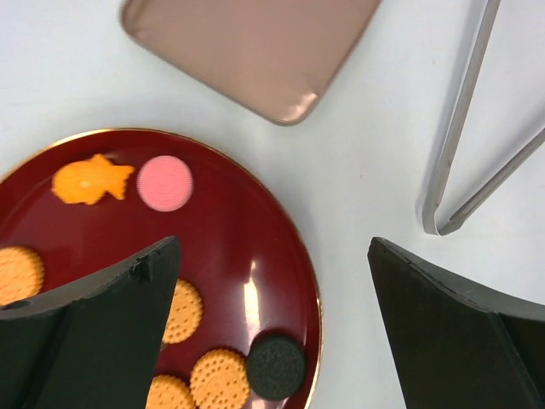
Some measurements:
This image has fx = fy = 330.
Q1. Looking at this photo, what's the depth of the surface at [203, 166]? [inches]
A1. 10.7 in

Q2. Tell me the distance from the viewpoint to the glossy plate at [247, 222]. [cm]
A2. 27.0 cm

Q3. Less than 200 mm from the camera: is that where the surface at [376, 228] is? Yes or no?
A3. no

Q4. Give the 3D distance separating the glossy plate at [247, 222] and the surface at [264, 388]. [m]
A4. 0.124 m

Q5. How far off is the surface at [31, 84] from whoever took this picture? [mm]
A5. 292 mm

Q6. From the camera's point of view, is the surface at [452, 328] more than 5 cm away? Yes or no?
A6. yes

